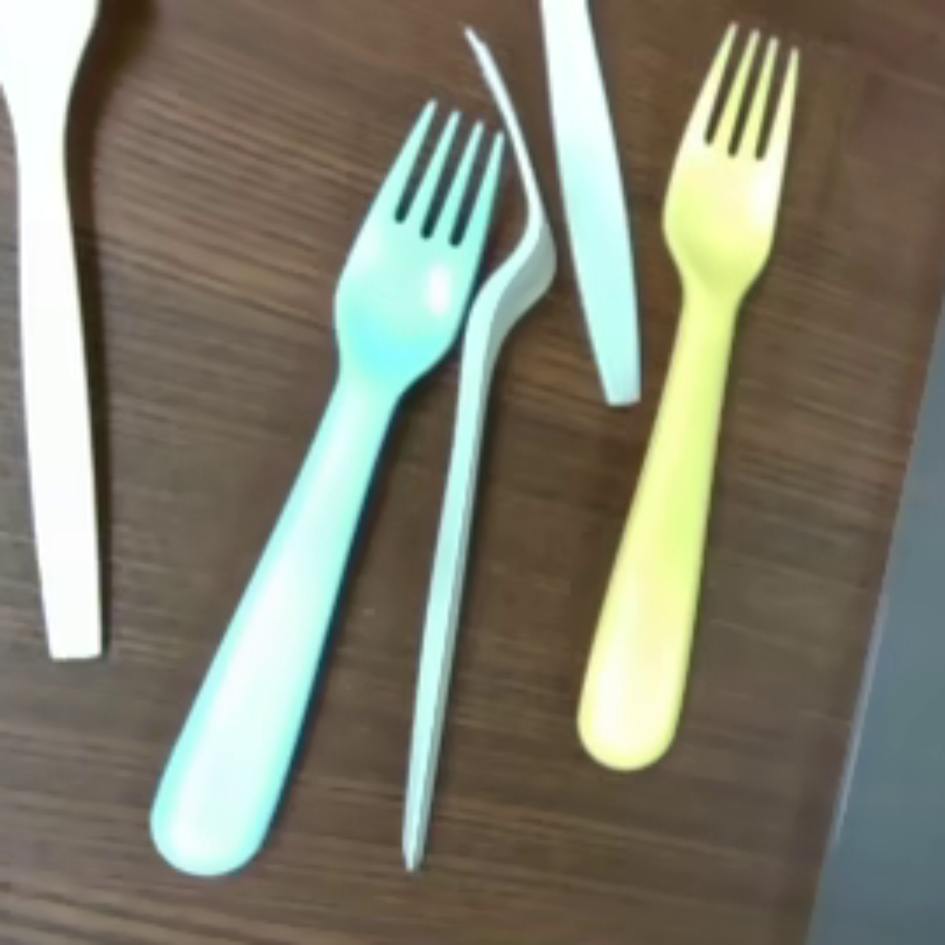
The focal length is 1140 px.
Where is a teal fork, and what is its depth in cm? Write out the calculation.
Pixel: (411, 264)
Endpoints: (197, 873), (451, 161)
Apparent size = √((451 - 197)² + (873 - 161)²) = 756 px
Real size ≈ 15.4 cm
Depth = focal length · real size / apparent size = 1140 · 15.4 / 756 = 23.2 cm
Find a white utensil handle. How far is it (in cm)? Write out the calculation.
Pixel: (54, 355)
Endpoints: (38, 135), (75, 655)
Apparent size = √((75 - 38)² + (655 - 135)²) = 521 px
Real size ≈ 9.8 cm
Depth = focal length · real size / apparent size = 1140 · 9.8 / 521 = 21.4 cm
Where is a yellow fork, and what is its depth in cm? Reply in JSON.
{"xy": [722, 197], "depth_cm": 25.0}
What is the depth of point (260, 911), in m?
0.230
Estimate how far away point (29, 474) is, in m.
0.217
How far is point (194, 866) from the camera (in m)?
0.222
